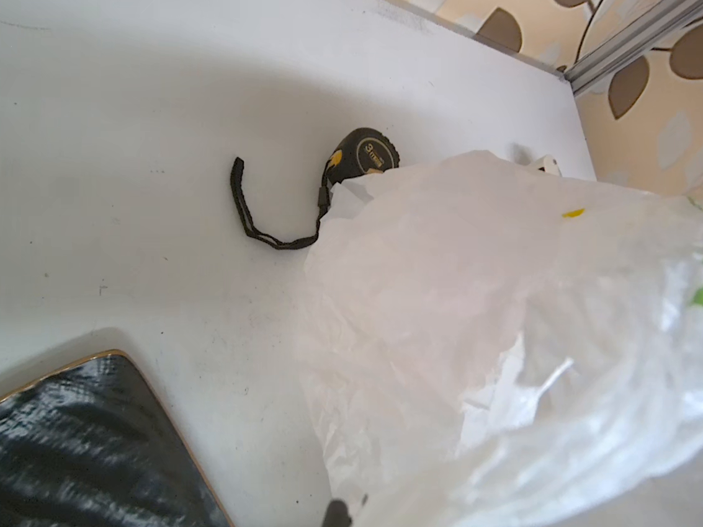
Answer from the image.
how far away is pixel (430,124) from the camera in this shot It's roughly 47.0 centimeters from the lens.
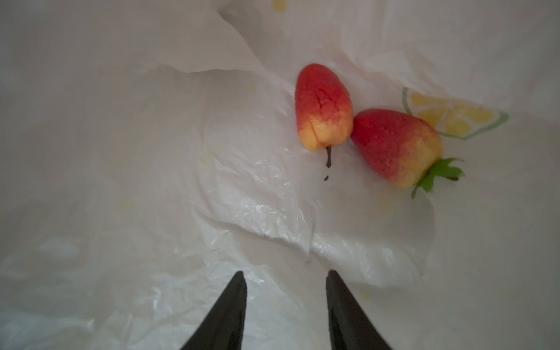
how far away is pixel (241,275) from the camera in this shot It's roughly 8.8 centimeters from the lens.
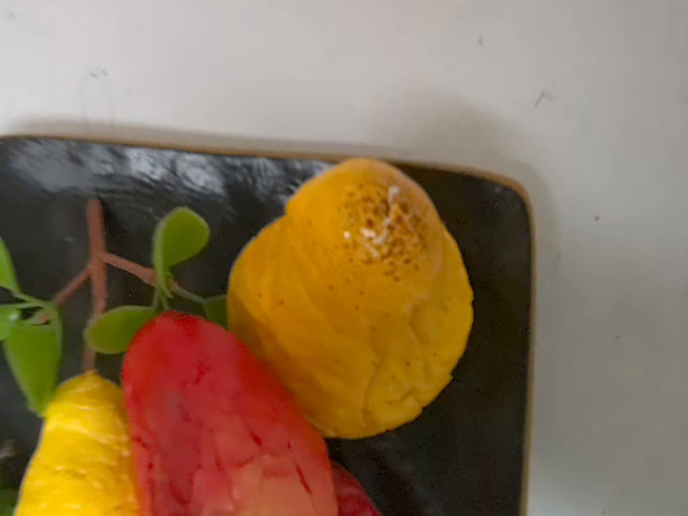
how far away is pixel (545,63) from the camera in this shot It's roughly 24.7 centimeters from the lens.
